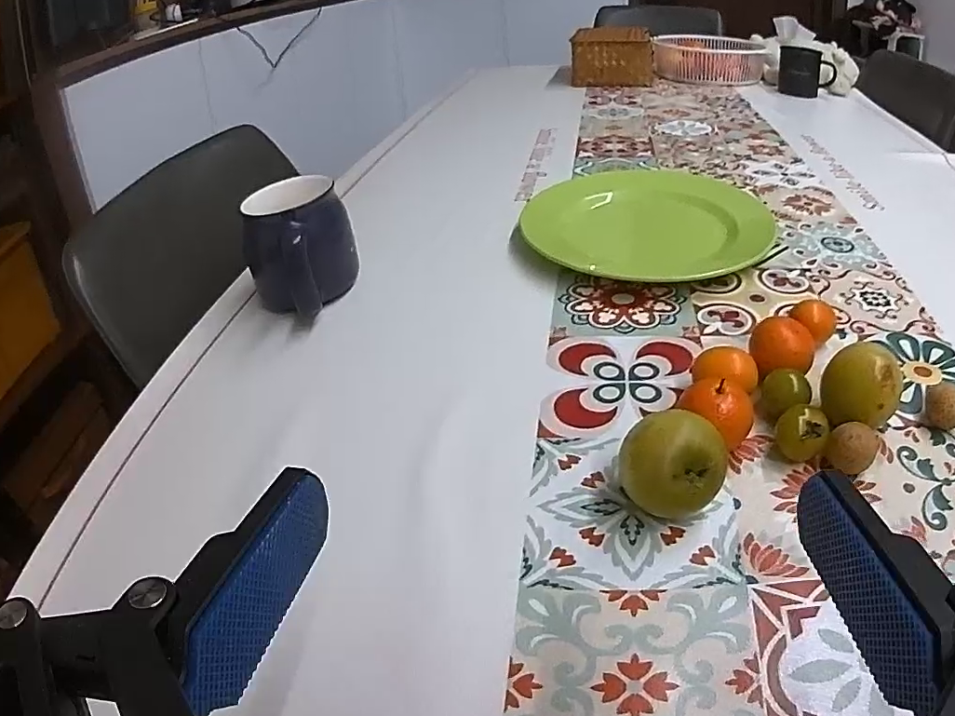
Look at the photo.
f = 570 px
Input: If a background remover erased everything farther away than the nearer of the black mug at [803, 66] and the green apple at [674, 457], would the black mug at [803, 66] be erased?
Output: yes
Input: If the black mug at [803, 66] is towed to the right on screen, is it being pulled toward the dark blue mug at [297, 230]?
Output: no
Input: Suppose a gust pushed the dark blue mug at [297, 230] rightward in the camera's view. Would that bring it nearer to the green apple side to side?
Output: yes
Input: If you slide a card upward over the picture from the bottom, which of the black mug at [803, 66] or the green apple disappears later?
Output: the black mug
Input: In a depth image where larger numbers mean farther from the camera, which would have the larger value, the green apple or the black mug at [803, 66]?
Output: the black mug
